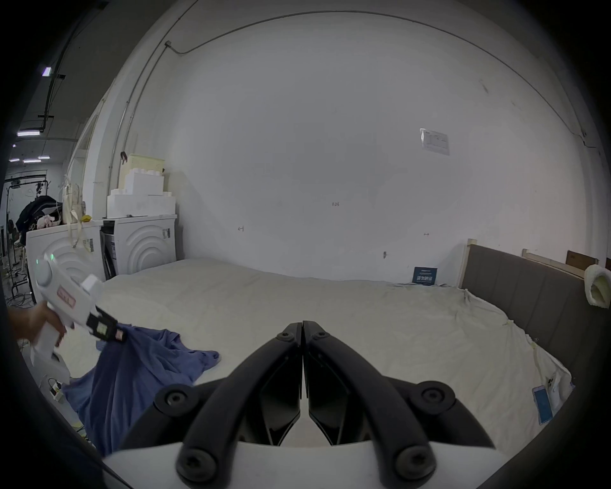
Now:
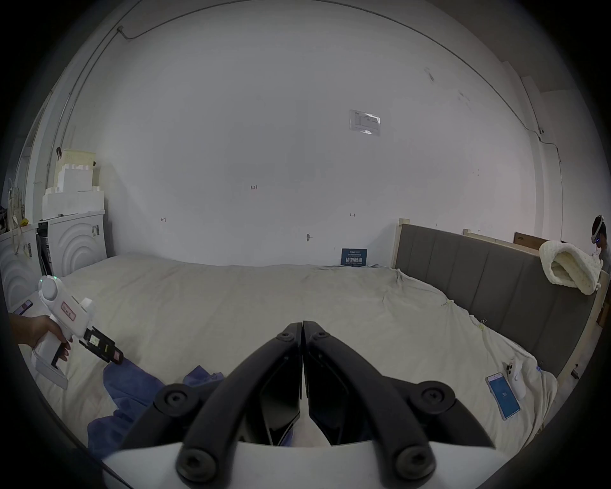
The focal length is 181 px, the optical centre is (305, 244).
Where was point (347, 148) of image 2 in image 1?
[420, 168]
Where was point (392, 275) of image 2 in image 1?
[460, 295]
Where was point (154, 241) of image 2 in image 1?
[228, 248]
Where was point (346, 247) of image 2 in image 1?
[418, 265]
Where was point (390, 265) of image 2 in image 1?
[457, 285]
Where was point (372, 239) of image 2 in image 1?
[442, 259]
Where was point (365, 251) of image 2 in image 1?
[435, 270]
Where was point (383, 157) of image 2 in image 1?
[453, 176]
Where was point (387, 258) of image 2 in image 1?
[455, 277]
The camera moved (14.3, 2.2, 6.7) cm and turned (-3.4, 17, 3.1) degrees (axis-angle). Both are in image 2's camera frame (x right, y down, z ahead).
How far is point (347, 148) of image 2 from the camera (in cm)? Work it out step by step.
Same point in image 1: (420, 168)
Lens distortion: too large to triangulate
Depth ≈ 101.5 cm
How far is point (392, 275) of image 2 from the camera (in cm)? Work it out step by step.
Same point in image 1: (460, 295)
Lens distortion: too large to triangulate
Depth ≈ 92.1 cm
